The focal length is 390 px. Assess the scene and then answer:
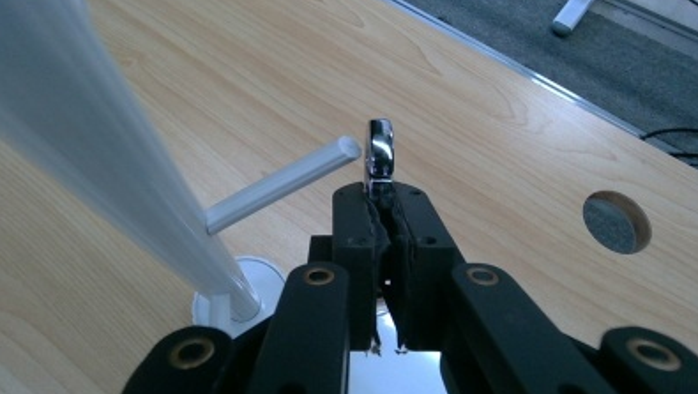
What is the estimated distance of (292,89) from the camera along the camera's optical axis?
12.30 inches

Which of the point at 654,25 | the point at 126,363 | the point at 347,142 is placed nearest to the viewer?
the point at 347,142

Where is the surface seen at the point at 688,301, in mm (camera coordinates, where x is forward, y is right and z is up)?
(260, 227, -70)

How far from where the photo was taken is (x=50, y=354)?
0.219 m

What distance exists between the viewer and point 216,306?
0.150 metres

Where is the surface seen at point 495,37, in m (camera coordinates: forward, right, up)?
(1.217, 0.467, 0.507)

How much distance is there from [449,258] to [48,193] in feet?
0.955

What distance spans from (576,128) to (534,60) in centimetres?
102.1

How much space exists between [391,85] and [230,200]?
0.240m

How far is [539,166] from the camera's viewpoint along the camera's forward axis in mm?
296

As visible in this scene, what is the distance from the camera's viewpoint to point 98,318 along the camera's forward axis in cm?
22.9

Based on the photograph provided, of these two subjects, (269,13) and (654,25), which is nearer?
(269,13)

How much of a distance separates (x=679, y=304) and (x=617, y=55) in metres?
1.260

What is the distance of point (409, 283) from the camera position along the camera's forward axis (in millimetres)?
80

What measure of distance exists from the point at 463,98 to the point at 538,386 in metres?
0.302

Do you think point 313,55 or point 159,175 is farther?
point 313,55

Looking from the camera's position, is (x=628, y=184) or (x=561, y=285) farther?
(x=628, y=184)

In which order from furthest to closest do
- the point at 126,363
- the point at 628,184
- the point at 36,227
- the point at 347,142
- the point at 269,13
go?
the point at 269,13 → the point at 628,184 → the point at 36,227 → the point at 126,363 → the point at 347,142

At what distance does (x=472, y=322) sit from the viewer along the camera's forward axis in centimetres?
6.3

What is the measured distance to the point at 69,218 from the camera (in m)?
0.254

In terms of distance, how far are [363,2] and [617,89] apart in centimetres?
113.6

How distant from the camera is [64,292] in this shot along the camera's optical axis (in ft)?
0.766

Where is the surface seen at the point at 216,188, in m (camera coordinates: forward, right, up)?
(0.270, -0.094, 0.006)
